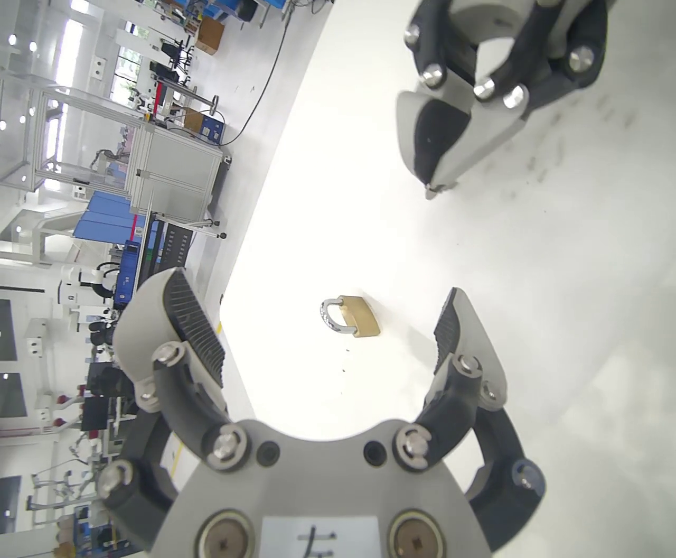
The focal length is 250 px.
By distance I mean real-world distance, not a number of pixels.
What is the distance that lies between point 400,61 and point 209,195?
10.046 feet

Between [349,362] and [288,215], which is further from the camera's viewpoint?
[288,215]

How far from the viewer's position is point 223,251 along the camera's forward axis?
2.681m

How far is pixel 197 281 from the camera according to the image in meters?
3.254

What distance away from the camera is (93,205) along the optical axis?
519.6 cm

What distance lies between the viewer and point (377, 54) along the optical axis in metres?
0.288

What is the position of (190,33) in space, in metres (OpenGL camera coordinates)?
(-2.994, 5.322, -5.008)

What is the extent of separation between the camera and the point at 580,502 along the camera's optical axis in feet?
0.431

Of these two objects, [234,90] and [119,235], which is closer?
[234,90]

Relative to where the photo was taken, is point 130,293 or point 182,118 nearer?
point 130,293

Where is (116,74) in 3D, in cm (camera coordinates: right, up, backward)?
(-397.8, 384.3, -430.5)

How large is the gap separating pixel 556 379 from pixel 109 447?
5.947 meters

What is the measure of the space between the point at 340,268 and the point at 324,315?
0.087 m

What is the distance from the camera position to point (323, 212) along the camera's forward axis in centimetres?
33.6

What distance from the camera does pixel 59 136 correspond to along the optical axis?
2283 millimetres

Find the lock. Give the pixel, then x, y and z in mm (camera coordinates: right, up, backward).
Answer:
[355,317], at (26, -37, -246)

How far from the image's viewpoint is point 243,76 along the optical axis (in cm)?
287.2

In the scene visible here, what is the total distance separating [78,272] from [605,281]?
13.567ft

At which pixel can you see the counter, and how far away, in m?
[528,264], 0.168 m
